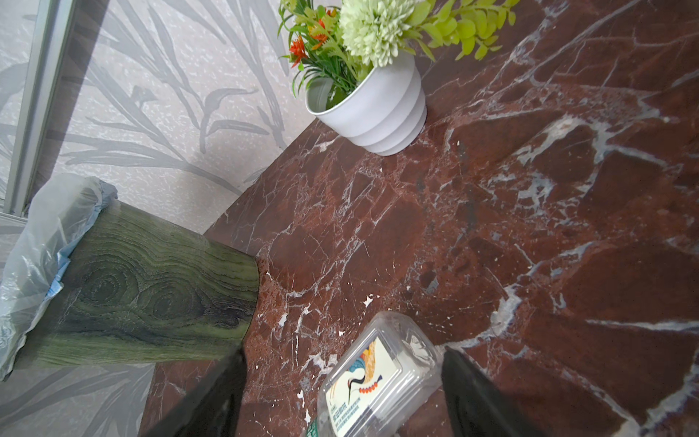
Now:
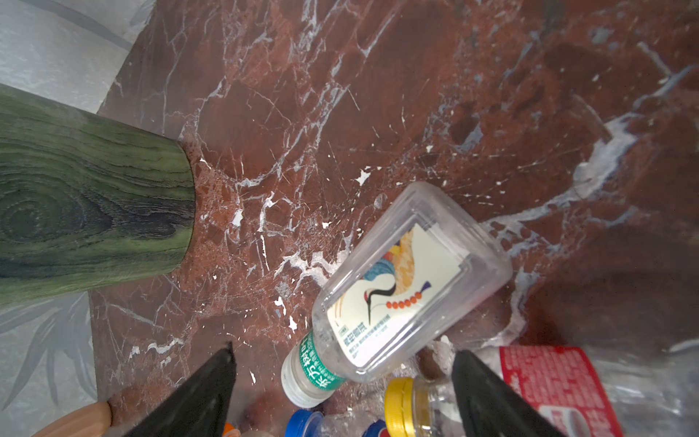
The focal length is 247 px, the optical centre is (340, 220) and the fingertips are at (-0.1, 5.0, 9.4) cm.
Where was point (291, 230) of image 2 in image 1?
[317, 334]
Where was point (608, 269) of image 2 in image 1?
[517, 391]
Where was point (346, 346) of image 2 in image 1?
[334, 421]
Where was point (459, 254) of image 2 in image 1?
[397, 359]
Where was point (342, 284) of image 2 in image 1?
[337, 374]
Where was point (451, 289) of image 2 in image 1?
[393, 382]
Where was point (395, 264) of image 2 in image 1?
[365, 362]
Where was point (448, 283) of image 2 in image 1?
[391, 378]
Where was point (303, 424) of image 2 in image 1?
out of view
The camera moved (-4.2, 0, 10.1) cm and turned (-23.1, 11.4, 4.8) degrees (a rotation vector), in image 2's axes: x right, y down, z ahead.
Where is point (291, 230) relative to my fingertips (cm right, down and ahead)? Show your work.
Match in image 1: (317, 334)
Lens distortion: small, but non-square pixels can throw off triangulation
Estimated depth ≈ 23.1 cm
Right of the camera = (x − centre x) × depth ÷ focal length = (291 − 340) × 23.1 ÷ 247 = -4.6 cm
Down from the camera = (y − centre y) × depth ÷ focal length = (230 − 220) × 23.1 ÷ 247 = 0.9 cm
From the fingertips = (right, down, depth) − fingertips = (-4.6, 0.9, 23.1) − (-0.1, 5.0, 9.4) = (-4.5, -4.1, 13.7) cm
Between the fingers? no
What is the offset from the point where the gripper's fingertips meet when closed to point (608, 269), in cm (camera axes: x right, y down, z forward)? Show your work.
Match in image 1: (517, 391)
Lens distortion: small
Corrected for the turn = (517, 391) rotated by (23.1, -11.4, -4.8) degrees = (439, 252)
Parallax in x = 439 − 608 = -169 px
Pixels from centre = 439 − 340 = 99 px
Depth = (focal length × move right − pixels from centre × move ahead) ÷ parallax = (247 × (-4.2) − 99 × 10.1) ÷ (-169) = (-1037.4 − 999.9) ÷ (-169) = -2037.3 ÷ (-169) = 12.1 cm
Right of the camera ≈ 13.2 cm
Down from the camera ≈ 2.2 cm
From the fingertips = (right, down, depth) − fingertips = (13.2, 2.2, 12.1) − (-0.1, 5.0, 9.4) = (13.3, -2.8, 2.7) cm
Between the fingers? no
